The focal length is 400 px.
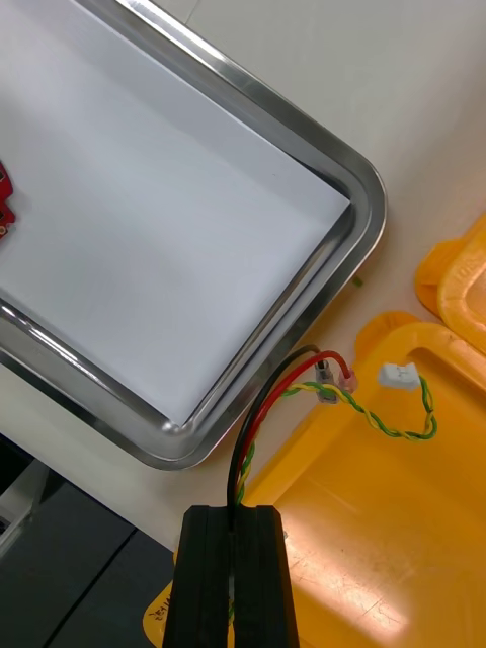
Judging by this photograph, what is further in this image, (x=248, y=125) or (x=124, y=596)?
(x=124, y=596)

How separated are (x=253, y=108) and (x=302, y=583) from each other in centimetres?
37.1

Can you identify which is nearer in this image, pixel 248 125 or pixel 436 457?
pixel 248 125

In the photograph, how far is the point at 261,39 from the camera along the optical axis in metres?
0.252

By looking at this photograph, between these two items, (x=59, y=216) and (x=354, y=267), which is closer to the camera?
(x=354, y=267)

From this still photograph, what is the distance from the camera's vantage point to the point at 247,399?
0.913 feet

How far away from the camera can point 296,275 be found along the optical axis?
0.280 meters

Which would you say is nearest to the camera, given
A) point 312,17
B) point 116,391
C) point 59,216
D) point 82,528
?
point 312,17

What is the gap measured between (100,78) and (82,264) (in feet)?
0.419

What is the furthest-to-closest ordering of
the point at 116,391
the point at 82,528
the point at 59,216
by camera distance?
the point at 82,528 > the point at 116,391 > the point at 59,216

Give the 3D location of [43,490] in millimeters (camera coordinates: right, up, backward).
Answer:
(-293, -255, -606)

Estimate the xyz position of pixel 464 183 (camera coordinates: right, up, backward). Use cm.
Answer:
(15.0, 9.1, -25.8)

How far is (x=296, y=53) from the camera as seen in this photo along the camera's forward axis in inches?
9.91

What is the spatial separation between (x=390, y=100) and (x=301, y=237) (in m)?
0.101

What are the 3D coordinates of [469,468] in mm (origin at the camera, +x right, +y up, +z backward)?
(178, -109, -299)

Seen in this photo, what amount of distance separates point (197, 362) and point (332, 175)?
16.2cm

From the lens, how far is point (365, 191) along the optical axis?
237 millimetres

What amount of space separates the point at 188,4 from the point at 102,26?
2.29 inches

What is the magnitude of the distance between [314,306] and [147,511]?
23.6 cm

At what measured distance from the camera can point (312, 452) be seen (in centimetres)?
24.1

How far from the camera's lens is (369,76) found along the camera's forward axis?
0.250 metres

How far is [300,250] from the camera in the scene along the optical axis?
0.903 ft

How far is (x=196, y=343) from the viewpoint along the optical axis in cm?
30.2
